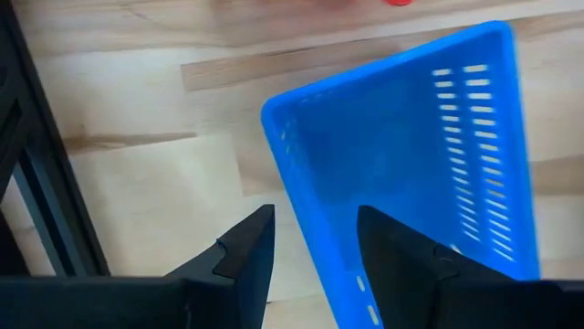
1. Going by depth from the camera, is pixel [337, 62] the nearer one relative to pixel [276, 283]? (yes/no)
yes
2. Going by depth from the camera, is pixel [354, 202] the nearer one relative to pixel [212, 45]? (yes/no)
no
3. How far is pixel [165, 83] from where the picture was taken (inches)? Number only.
7.2
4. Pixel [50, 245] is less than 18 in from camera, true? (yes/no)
yes
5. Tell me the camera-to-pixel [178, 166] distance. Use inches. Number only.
7.9
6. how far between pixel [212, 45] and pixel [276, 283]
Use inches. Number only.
7.0
